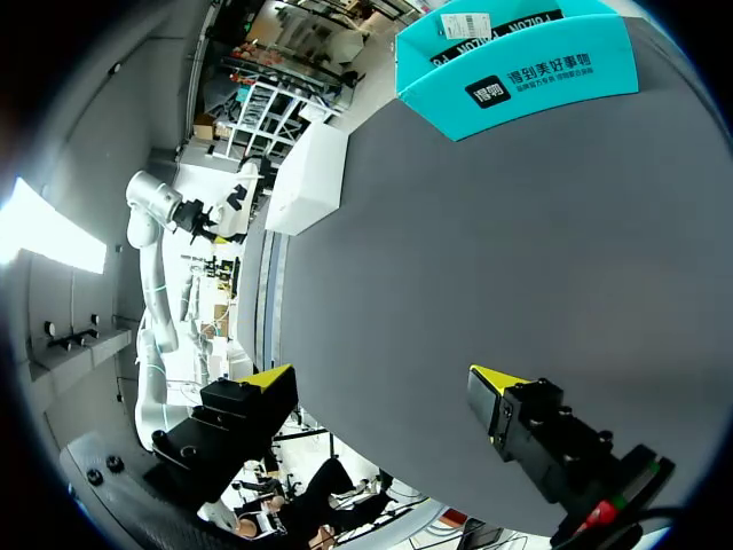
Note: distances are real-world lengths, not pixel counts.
line length the spot at pixel (304, 368) to the spot at pixel (255, 335)	89.1 cm
depth at the spot at pixel (340, 272)	64.6 cm
farther from lens, the spot at pixel (573, 352) or the spot at pixel (368, 86)	the spot at pixel (368, 86)
nearest pick (the spot at pixel (255, 335), the spot at pixel (220, 298))	the spot at pixel (255, 335)
the spot at pixel (304, 368) or the spot at pixel (487, 296) in front	the spot at pixel (487, 296)
straight-line distance the spot at pixel (340, 272) to the spot at pixel (220, 298)	425.2 cm
Euclidean the spot at pixel (487, 296)–the spot at pixel (368, 86)	333.6 cm
